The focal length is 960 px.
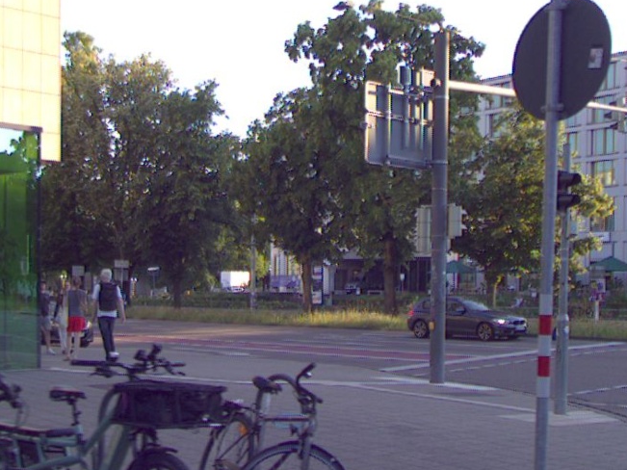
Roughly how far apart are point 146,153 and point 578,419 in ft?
192

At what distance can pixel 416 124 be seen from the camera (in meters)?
18.4

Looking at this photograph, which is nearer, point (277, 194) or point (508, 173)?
point (508, 173)

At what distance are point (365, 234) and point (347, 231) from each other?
2.85 m

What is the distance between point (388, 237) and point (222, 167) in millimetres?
16484

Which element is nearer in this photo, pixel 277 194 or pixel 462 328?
pixel 462 328

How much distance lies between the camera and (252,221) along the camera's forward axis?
198 ft

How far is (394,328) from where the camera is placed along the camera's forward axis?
36.7 m

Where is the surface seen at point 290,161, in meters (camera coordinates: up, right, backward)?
(3.95, -1.47, -54.27)

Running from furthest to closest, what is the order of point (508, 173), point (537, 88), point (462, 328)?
point (508, 173)
point (462, 328)
point (537, 88)

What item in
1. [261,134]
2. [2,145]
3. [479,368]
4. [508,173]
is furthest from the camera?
[261,134]

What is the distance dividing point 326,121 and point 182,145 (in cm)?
1666

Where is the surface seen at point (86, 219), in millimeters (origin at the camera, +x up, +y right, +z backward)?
(1198, -17790, -73246)

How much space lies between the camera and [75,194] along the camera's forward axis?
68852mm

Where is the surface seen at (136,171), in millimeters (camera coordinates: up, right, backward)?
(4098, -12065, -63932)

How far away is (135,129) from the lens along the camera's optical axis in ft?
235

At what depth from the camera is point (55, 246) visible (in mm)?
75181

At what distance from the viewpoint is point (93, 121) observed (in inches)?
2711

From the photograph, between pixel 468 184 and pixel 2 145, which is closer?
pixel 2 145

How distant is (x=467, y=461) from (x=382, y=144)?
33.3ft

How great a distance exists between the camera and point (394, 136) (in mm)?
17995

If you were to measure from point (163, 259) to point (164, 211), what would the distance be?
3.16 metres

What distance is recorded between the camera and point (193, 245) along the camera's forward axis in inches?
2531
